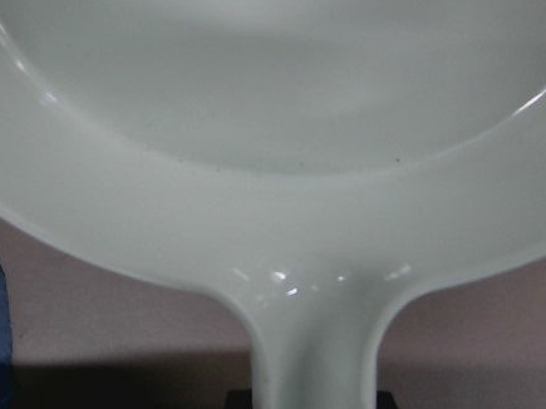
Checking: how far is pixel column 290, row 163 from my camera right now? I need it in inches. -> 7.2 inches
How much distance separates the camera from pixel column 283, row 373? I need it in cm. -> 13.7 centimetres
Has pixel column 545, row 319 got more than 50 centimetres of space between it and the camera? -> no
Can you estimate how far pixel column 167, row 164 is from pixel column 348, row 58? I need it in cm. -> 6.3 centimetres
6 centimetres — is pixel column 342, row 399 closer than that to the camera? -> no
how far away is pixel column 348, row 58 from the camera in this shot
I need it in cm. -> 17.3 centimetres
